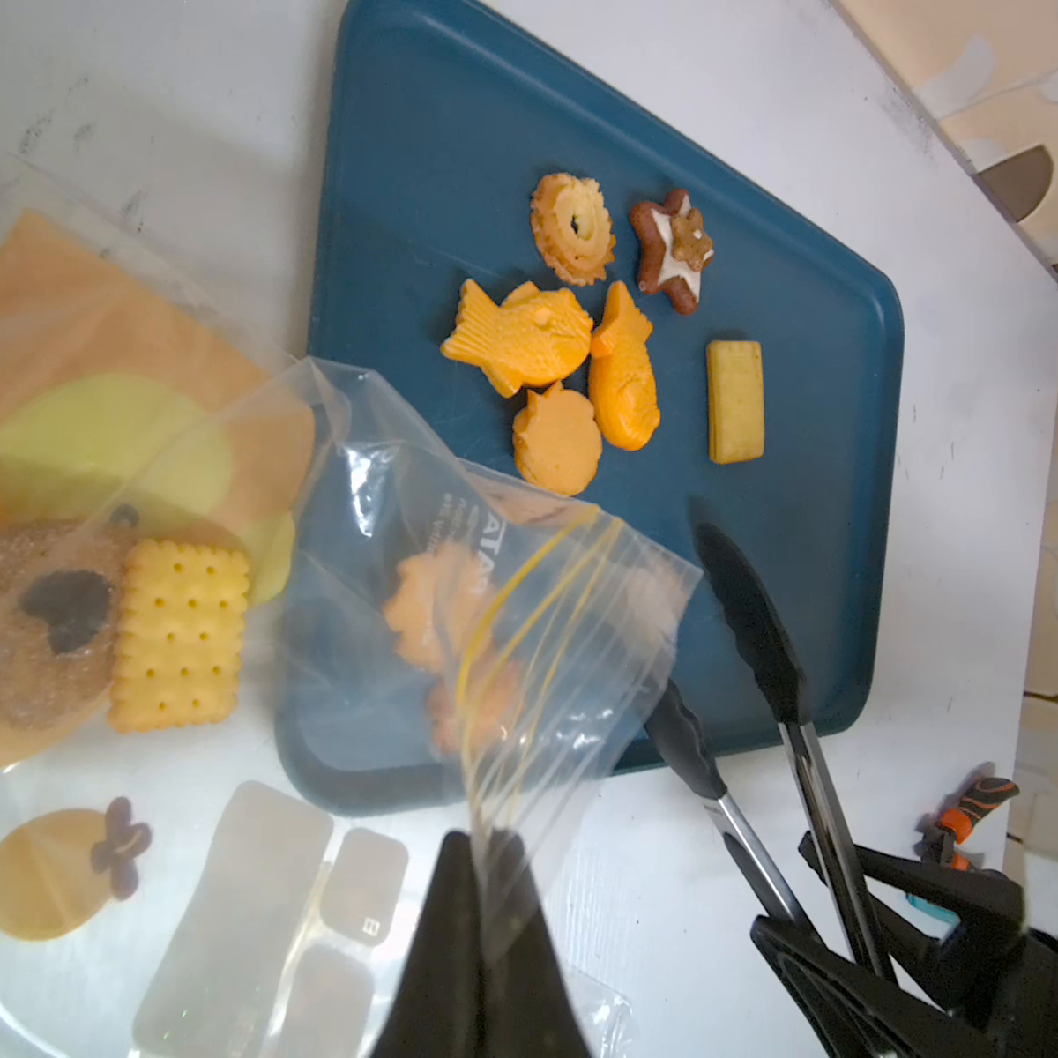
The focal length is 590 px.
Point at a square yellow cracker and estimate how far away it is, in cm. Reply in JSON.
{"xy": [182, 592], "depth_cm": 15.4}
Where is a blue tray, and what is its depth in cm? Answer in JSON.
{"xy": [465, 112], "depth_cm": 21.6}
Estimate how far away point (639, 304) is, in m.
0.265
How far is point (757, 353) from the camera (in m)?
0.297
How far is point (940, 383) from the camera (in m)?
0.442
